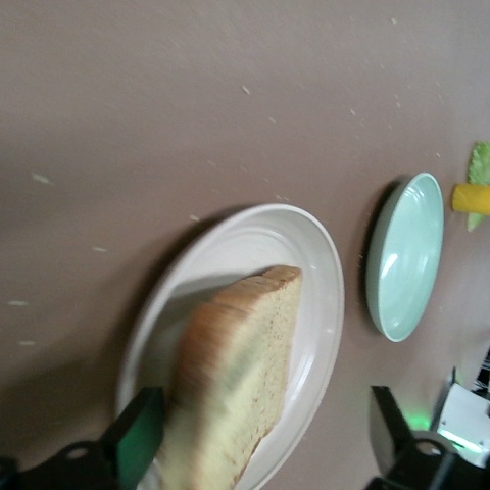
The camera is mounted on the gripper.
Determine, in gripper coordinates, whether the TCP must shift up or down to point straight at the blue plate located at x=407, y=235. Up.
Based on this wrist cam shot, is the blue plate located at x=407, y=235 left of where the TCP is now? No.
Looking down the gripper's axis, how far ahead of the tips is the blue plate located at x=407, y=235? 12.5 in.
